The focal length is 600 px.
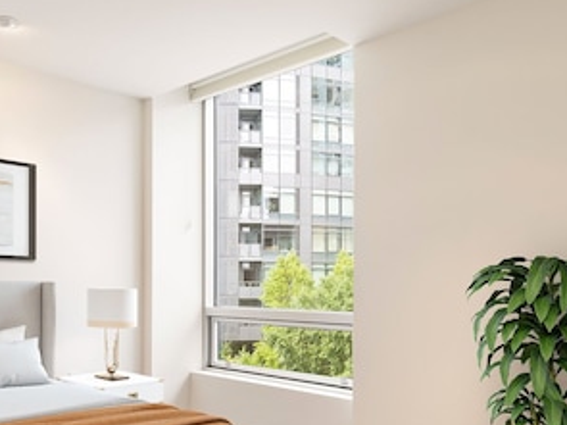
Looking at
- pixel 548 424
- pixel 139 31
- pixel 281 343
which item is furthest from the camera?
pixel 281 343

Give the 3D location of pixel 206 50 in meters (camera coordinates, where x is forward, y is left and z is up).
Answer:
(4.00, 0.52, 1.02)

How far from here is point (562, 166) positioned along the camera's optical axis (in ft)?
10.8

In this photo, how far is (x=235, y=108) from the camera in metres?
5.10

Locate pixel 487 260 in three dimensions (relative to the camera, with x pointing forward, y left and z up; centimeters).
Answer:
(343, -104, -27)

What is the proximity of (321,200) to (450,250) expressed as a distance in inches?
45.3

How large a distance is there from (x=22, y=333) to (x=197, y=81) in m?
2.43

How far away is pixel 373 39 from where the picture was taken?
3984 millimetres

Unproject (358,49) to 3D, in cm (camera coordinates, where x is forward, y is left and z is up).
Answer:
(404, -42, 99)

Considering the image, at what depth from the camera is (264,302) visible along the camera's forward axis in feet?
15.4

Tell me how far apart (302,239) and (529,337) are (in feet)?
6.19

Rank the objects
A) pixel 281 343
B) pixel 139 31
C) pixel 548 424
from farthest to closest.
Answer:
pixel 281 343 → pixel 139 31 → pixel 548 424

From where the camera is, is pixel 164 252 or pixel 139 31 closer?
pixel 139 31

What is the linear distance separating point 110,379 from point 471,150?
8.57 feet

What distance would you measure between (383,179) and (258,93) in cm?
153

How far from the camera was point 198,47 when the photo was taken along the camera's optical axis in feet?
12.9

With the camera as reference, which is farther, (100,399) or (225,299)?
(225,299)

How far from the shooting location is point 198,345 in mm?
4980

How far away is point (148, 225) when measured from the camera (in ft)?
15.6

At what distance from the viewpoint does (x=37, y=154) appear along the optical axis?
13.4 feet

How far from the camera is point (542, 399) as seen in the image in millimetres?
2733

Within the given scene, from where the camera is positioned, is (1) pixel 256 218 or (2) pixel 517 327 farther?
(1) pixel 256 218

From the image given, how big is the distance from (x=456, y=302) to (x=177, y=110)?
2744 millimetres
